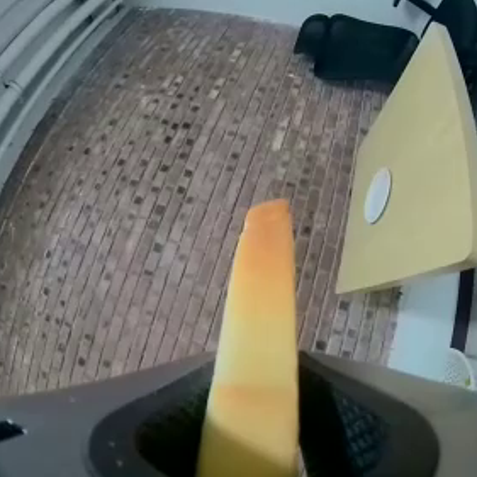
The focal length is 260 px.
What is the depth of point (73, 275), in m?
1.02
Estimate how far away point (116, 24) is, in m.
1.50
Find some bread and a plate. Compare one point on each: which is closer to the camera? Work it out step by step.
Bread: at (248, 364), depth ≈ 8.2 cm
Plate: at (379, 197), depth ≈ 65.8 cm
Depths: 8.2 < 65.8
Closer: bread
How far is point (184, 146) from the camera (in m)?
1.22
